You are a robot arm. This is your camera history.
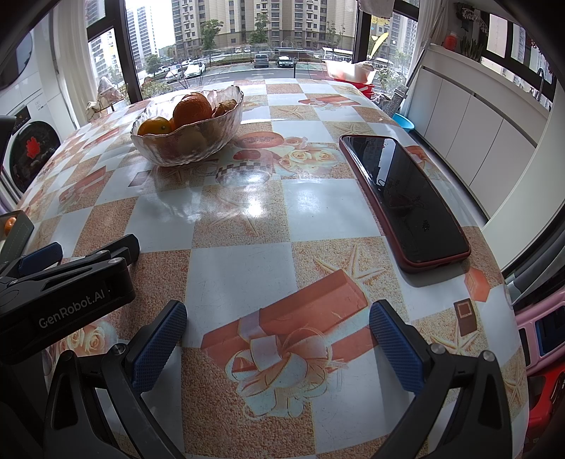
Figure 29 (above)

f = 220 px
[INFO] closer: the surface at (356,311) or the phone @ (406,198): The surface at (356,311)
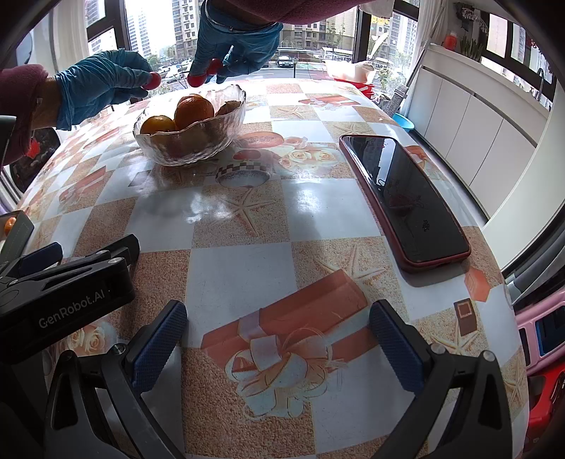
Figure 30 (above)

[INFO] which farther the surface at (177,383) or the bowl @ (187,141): The bowl @ (187,141)
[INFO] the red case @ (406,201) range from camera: 14.9 centimetres
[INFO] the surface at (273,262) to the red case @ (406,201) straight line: 11.5 centimetres
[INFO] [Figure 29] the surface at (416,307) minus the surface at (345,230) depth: -3.4 centimetres
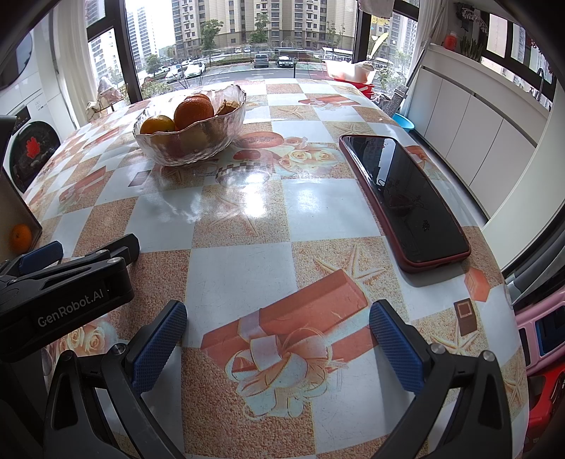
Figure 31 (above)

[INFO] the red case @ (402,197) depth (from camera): 15.2 centimetres
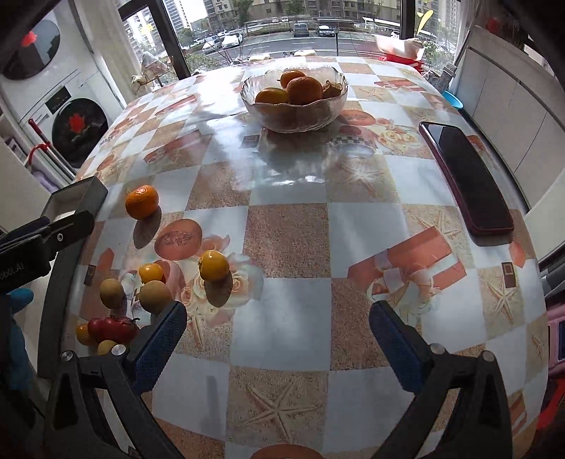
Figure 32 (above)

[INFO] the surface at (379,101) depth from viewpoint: 24.3 centimetres
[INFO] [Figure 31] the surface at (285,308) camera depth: 11.4 centimetres
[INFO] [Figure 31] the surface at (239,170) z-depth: 18.5 centimetres
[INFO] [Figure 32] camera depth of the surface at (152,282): 14.2 centimetres
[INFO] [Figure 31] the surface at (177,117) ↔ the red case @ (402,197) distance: 20.7 centimetres
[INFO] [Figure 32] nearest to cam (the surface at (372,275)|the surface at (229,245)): The surface at (372,275)
